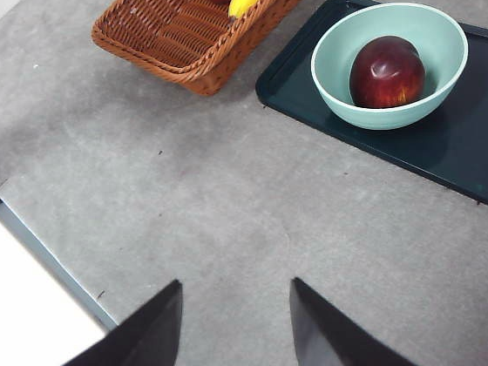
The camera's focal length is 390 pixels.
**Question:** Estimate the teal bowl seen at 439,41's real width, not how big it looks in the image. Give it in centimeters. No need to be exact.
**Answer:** 12 centimeters.

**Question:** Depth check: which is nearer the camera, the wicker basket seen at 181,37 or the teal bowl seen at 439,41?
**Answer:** The teal bowl.

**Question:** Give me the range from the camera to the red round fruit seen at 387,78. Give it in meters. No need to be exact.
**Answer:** 0.31 meters.

